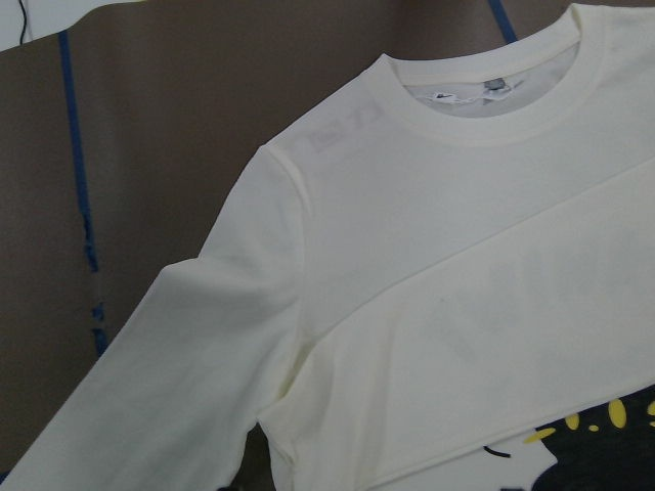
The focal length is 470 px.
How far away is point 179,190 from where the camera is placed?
1.350ft

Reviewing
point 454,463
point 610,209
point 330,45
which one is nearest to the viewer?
point 454,463

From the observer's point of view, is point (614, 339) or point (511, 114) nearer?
point (614, 339)

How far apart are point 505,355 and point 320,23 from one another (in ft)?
1.073

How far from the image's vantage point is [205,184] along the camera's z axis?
0.410 meters

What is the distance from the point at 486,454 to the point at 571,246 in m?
0.165

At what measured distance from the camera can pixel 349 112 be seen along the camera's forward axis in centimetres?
40.7

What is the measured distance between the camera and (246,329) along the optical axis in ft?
1.216

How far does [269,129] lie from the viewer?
1.359ft

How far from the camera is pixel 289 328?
0.365 metres

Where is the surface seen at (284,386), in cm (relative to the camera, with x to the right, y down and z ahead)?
(-3.3, 10.6, 35.2)

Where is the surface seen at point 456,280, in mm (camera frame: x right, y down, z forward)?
(98, 28, 360)

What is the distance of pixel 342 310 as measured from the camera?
364mm

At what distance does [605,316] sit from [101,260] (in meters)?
0.400

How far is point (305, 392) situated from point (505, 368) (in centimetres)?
14.5

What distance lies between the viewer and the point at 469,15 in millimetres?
416

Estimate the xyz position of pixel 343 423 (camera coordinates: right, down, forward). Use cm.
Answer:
(1.0, 13.0, 34.1)

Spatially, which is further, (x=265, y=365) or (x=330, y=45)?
(x=330, y=45)

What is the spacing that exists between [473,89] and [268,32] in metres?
0.194

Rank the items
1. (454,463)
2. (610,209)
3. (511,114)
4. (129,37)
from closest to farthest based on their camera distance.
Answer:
(454,463) < (610,209) < (511,114) < (129,37)

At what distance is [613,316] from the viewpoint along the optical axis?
0.339 metres

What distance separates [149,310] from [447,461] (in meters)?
0.255

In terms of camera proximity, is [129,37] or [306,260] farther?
[129,37]
